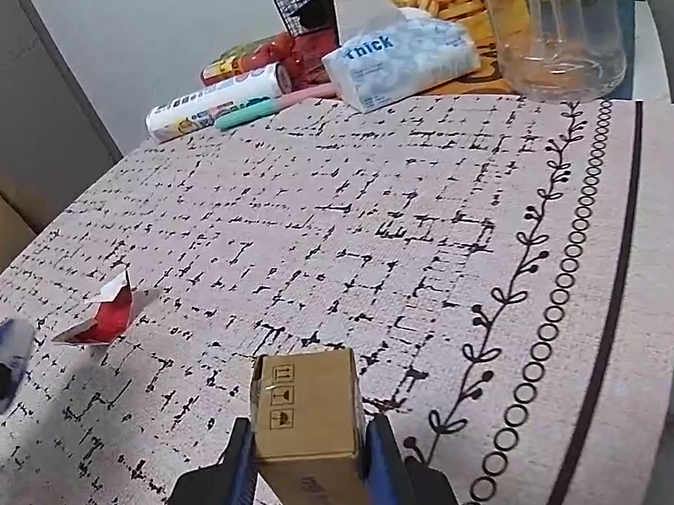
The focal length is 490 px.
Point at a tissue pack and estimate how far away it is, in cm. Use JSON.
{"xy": [403, 58], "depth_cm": 41.7}
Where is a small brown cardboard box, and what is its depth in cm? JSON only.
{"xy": [305, 399], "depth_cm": 11.5}
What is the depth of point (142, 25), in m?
1.239
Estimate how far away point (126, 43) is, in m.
1.334
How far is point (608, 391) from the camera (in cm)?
17.7
